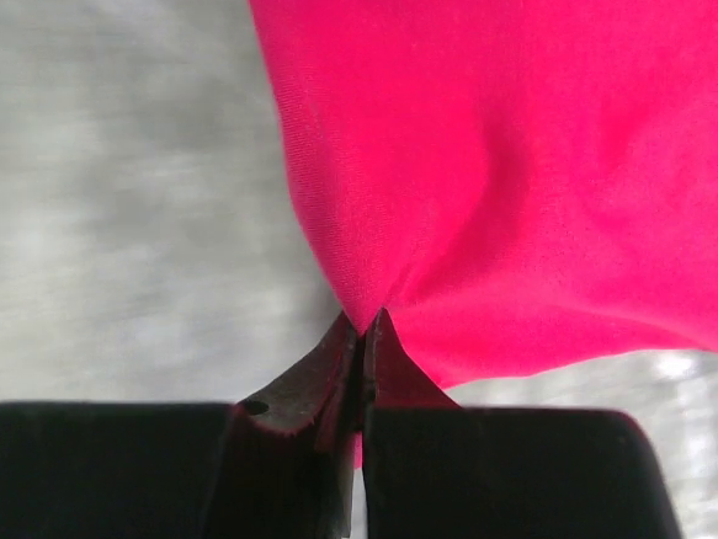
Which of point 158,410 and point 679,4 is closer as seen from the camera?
point 158,410

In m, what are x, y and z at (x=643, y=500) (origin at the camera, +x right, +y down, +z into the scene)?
(0.018, 0.014, 0.030)

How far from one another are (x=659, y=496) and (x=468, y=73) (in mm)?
148

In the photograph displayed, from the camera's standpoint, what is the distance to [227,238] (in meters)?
0.17

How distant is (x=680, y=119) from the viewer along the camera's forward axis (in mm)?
167

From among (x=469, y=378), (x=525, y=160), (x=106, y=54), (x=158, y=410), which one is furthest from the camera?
(x=469, y=378)

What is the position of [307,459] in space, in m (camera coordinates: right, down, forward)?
(-0.005, 0.018, 0.048)

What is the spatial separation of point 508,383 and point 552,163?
0.325ft

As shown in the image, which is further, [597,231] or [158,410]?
[597,231]

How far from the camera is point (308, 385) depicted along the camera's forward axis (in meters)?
0.09

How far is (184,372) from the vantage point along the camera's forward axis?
187 mm

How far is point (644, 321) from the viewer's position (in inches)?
7.79

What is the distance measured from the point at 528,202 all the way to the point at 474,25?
0.06m

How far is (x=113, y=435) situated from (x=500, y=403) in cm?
20.4

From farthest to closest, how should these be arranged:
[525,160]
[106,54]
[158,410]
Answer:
[525,160] > [106,54] > [158,410]

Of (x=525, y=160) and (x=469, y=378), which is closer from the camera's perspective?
(x=525, y=160)

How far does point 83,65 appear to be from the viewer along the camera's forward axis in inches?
5.67

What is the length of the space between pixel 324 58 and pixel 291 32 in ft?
0.04

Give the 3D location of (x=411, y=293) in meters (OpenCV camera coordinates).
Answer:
(0.019, 0.008, 0.172)

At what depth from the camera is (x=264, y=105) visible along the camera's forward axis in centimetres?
15.4

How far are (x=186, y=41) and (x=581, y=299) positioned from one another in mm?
166

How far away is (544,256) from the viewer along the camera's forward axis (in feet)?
0.57

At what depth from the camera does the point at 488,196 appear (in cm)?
17.0
